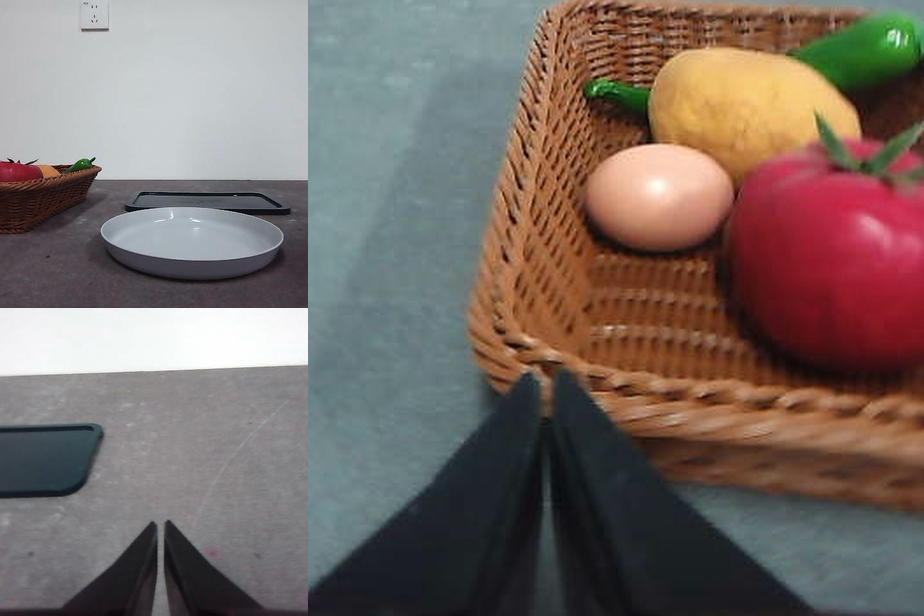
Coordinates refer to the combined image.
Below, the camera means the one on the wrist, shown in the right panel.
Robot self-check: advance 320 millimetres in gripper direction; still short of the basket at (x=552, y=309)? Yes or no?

No.

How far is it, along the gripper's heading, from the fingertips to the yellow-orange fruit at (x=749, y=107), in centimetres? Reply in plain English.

The along-axis distance from the fingertips to the yellow-orange fruit at (x=749, y=107) works out to 21.8 centimetres.

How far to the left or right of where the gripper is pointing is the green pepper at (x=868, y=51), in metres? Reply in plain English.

The side offset from the fingertips to the green pepper at (x=868, y=51) works out to 0.149 metres to the right.

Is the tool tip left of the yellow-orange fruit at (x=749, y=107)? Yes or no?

Yes.

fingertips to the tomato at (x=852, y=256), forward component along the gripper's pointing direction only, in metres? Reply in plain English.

Depth-wise, along the approach, the tomato at (x=852, y=256) lies in front of the fingers by 0.111 metres.

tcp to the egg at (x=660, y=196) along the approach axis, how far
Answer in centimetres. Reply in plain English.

In the gripper's forward direction, the gap from the tips to the egg at (x=660, y=196) measures 18.2 centimetres.

